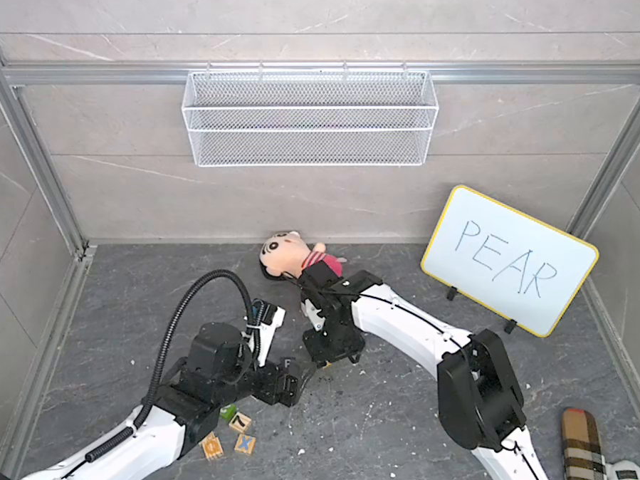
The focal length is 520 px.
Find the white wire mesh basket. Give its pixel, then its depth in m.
(389, 129), 0.897 m
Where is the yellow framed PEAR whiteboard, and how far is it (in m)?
(533, 274), 1.019 m
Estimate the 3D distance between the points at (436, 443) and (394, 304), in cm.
33.8
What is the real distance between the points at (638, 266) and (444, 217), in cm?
41.0
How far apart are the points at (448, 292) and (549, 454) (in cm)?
37.4
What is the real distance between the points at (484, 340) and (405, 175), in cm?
57.3
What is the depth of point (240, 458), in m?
0.900
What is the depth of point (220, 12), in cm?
86.6
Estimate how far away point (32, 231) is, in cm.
104.6
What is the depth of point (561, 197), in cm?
118.0
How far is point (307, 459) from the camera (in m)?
0.903
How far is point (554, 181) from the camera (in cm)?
114.2
